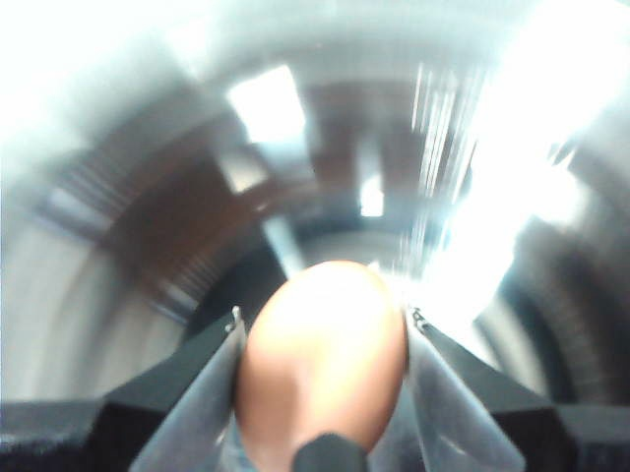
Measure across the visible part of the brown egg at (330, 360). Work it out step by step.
Physical span ≈ 4.5 cm
Edge pixels: (237, 383), (405, 342)
Span in the image = sqrt((405 - 237)^2 + (383 - 342)^2) = 173 px
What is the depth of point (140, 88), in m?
0.166
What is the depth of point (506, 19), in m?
0.152
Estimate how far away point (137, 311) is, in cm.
17.8
